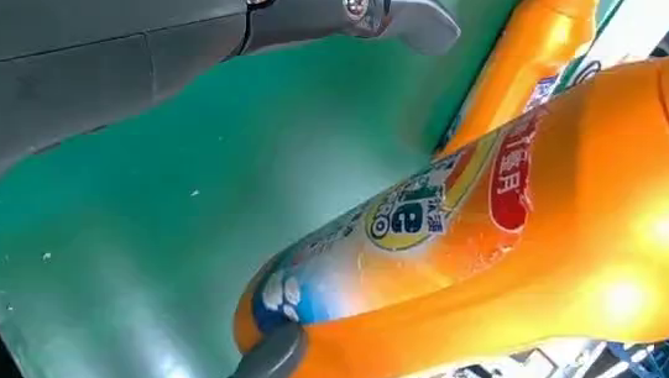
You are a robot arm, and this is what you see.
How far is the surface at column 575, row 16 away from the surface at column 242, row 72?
31.7 centimetres
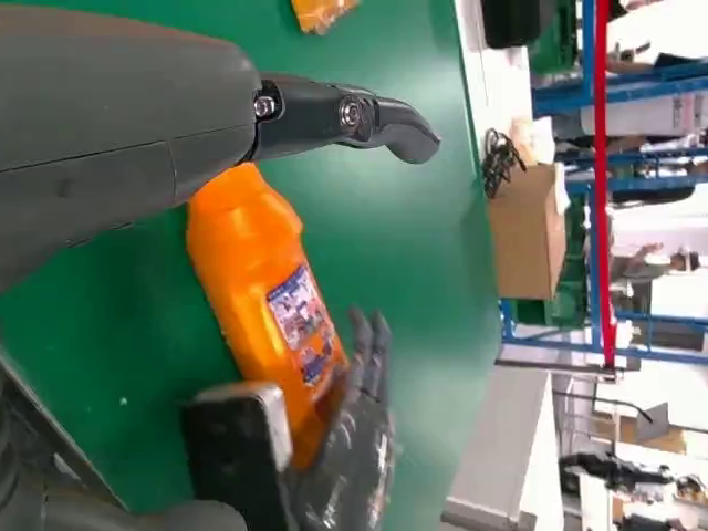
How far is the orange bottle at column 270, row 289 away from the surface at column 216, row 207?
6.8 centimetres
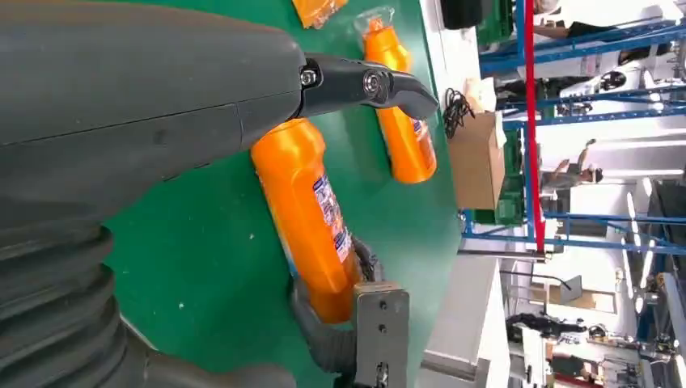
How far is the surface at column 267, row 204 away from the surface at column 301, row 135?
10.6 centimetres
